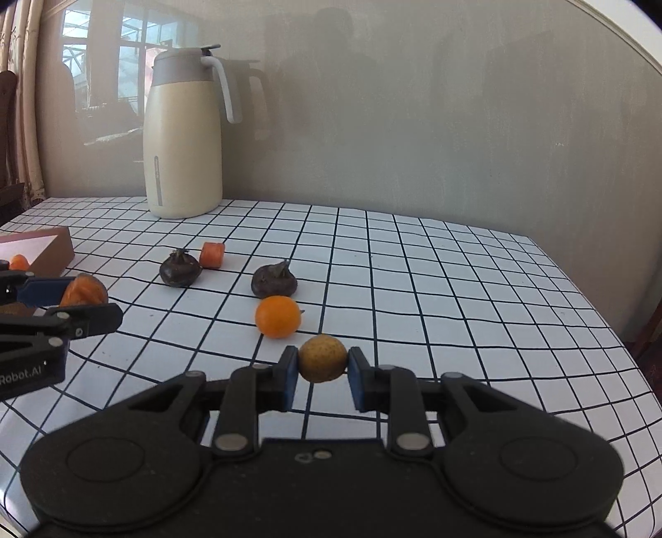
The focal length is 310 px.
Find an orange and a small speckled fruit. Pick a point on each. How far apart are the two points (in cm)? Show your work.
Orange: pixel (277, 313), depth ≈ 23.8 cm
Small speckled fruit: pixel (322, 355), depth ≈ 13.7 cm
Offset in the image plane ≈ 3.7 cm
Depth offset = 23.8 - 13.7 = 10.1 cm
Total distance = sqrt(offset in the image plane^2 + depth offset^2) = sqrt(3.7^2 + 10.1^2) = 10.8 cm
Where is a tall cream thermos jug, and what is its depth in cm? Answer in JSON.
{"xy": [182, 116], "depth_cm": 36.9}
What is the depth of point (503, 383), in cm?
21.7
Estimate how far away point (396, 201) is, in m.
0.54
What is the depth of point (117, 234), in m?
0.40
